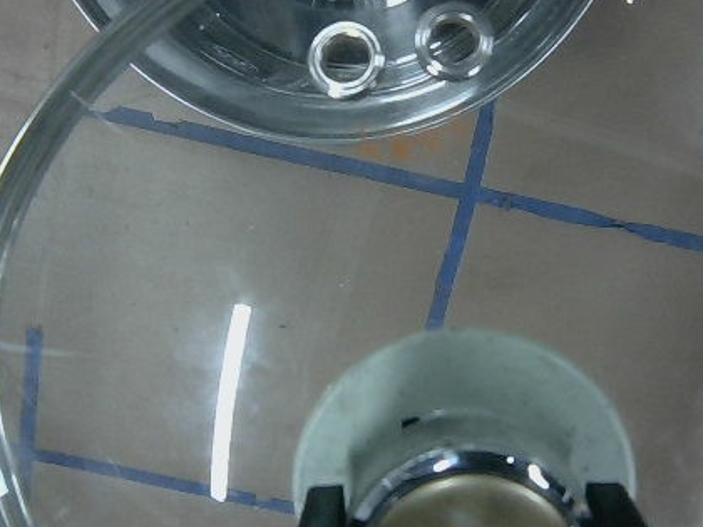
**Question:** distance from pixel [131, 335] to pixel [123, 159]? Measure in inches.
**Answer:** 4.4

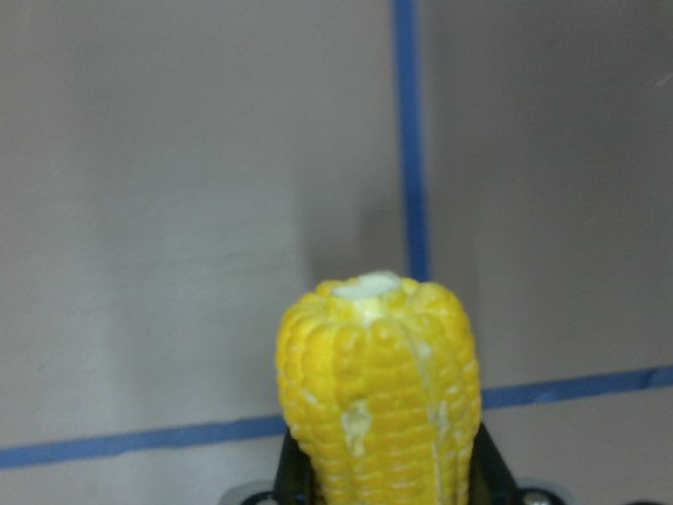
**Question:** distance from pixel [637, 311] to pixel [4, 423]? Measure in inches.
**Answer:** 12.6

